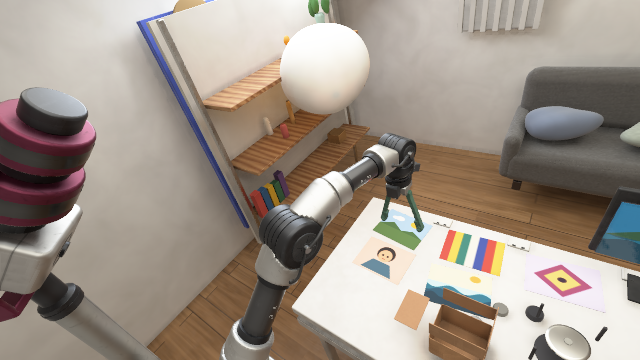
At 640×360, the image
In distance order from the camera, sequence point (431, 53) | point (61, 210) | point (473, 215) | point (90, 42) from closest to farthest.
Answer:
point (61, 210)
point (90, 42)
point (473, 215)
point (431, 53)

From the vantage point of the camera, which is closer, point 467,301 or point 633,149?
point 467,301

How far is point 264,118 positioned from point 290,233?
1.687 meters

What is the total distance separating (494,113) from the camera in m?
2.892

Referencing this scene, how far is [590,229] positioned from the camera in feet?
7.333

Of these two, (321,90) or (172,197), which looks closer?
(321,90)

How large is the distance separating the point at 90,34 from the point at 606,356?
2.665m

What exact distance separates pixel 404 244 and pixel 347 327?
1.710 feet

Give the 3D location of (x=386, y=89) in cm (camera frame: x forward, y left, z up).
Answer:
(341.3, -76.3, 103.8)

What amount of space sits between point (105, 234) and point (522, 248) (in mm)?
2330

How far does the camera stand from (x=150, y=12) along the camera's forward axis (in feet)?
5.844

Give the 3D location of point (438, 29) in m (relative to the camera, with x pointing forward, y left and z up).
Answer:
(2.733, -1.088, 1.382)

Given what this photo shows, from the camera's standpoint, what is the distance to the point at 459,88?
2.940 metres

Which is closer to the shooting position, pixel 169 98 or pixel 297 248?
pixel 297 248

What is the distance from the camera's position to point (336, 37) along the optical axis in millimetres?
1629

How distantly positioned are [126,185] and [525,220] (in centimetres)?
295.8

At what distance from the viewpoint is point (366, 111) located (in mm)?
3764

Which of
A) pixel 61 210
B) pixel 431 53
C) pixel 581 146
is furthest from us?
pixel 431 53

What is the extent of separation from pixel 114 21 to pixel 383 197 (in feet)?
8.053

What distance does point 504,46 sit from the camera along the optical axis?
252.2cm

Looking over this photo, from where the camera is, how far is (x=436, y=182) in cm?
298.7

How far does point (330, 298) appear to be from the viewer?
141.7cm

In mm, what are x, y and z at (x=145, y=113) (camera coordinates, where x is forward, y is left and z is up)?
(1882, 1103, 421)
